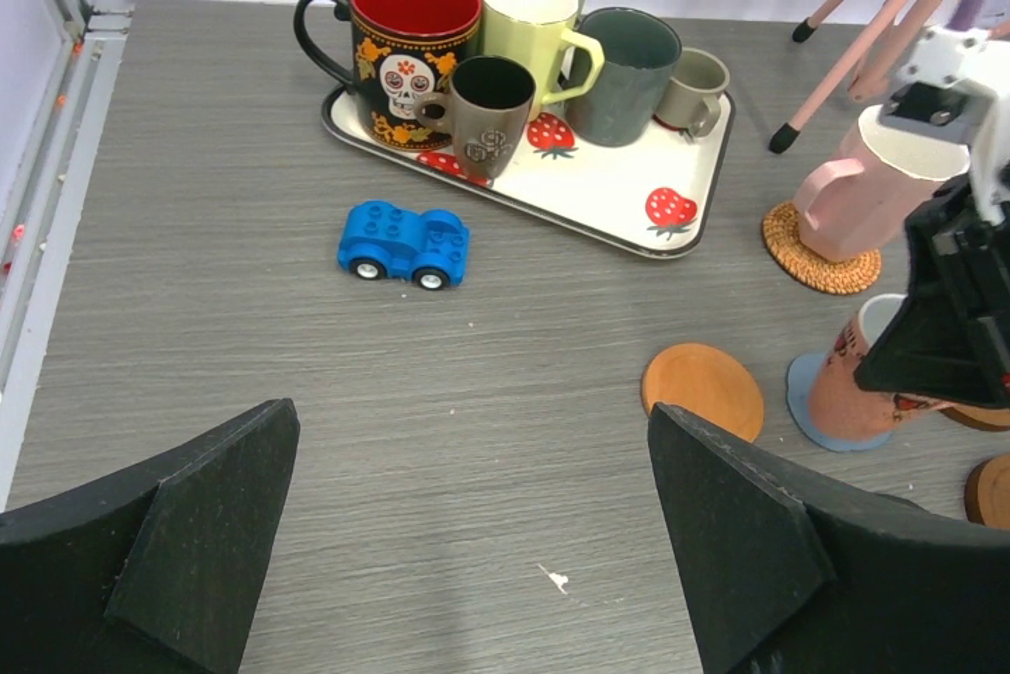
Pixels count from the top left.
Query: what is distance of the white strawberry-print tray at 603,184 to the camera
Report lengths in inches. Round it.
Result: 22in
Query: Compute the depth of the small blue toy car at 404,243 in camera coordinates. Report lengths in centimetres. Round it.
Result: 44cm
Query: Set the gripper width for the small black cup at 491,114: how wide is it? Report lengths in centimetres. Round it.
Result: 8cm
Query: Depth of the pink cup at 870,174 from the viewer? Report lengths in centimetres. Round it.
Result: 44cm
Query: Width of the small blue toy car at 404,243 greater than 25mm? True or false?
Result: true
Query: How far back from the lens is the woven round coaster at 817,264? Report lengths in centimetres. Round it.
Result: 52cm
